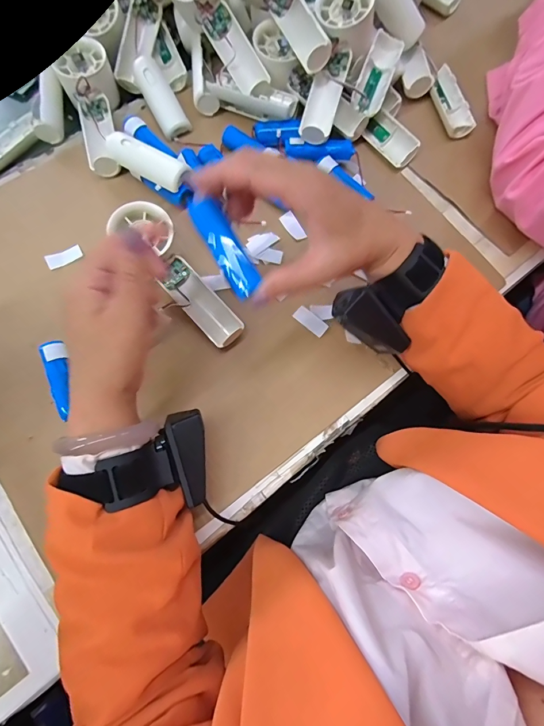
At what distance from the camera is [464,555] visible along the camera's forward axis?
221 millimetres

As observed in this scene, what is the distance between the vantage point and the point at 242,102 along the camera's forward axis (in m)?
0.391

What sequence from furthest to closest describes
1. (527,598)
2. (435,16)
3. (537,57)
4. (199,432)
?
1. (435,16)
2. (537,57)
3. (199,432)
4. (527,598)

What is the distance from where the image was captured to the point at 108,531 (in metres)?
0.231

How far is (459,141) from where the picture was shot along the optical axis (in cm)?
41.3

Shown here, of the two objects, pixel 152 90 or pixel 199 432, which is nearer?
pixel 199 432

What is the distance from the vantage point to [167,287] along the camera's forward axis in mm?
345

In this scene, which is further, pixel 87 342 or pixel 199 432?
pixel 199 432

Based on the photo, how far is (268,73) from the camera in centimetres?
38.7

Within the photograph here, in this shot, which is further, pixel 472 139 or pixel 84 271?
pixel 472 139

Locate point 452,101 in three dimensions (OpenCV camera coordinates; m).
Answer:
(0.212, -0.306, 0.421)

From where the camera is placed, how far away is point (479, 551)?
0.215m

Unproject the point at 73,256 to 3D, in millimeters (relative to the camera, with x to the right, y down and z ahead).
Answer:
(-205, -110, 371)

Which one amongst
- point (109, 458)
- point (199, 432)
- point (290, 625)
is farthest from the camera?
point (199, 432)

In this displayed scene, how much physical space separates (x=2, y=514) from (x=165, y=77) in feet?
1.590

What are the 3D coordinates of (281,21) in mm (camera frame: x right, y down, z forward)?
(10, -351, 370)

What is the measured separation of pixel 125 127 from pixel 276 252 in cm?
21.7

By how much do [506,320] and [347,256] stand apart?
15.7cm

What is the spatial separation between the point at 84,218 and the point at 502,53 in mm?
538

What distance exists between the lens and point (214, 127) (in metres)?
0.408

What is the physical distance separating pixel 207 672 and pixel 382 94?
0.544 metres

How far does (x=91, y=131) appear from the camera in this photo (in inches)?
15.51

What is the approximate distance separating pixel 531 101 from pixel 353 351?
279 millimetres
